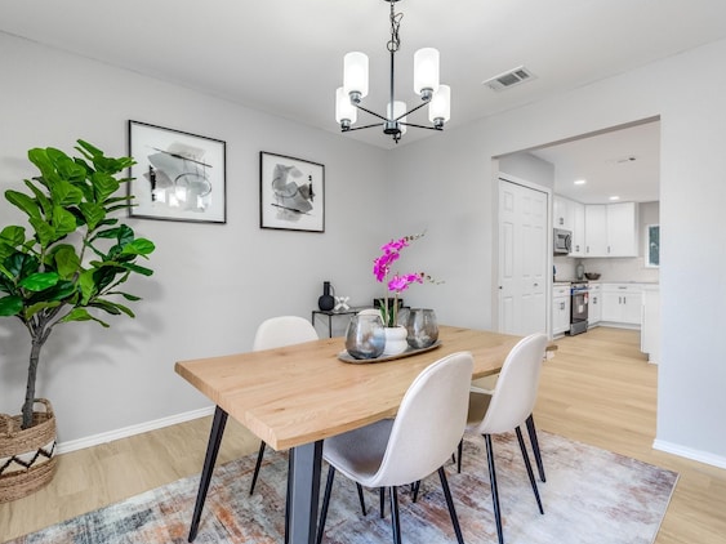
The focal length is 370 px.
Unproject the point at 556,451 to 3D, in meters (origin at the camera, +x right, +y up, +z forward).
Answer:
(1.21, -1.12, 2.33)

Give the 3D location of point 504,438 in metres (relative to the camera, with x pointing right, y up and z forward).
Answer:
(0.96, -1.13, 2.53)

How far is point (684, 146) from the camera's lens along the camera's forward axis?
2.28 metres

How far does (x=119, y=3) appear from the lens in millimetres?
1922

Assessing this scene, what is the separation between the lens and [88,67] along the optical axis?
7.98 ft

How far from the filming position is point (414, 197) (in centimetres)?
399

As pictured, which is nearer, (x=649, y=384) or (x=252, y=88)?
(x=252, y=88)

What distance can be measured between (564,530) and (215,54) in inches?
126

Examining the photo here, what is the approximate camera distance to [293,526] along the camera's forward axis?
1.10 metres

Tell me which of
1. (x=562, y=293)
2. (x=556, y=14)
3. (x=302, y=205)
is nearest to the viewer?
(x=556, y=14)

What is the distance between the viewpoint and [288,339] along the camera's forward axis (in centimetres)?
213

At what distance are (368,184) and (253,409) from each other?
3298 mm

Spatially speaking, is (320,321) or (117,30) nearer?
(117,30)

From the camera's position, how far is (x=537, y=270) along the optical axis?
4642 millimetres

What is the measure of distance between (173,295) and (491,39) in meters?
2.72

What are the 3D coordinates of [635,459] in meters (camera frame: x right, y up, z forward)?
(1.63, -1.13, 2.23)

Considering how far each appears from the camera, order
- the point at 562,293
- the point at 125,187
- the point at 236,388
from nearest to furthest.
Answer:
1. the point at 236,388
2. the point at 125,187
3. the point at 562,293

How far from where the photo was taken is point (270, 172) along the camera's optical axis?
10.8 ft

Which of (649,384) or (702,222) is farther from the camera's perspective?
(649,384)

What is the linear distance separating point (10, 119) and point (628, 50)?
12.2ft

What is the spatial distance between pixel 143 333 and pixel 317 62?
7.27ft

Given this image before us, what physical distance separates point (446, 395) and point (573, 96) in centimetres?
267

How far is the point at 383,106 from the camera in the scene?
311 centimetres
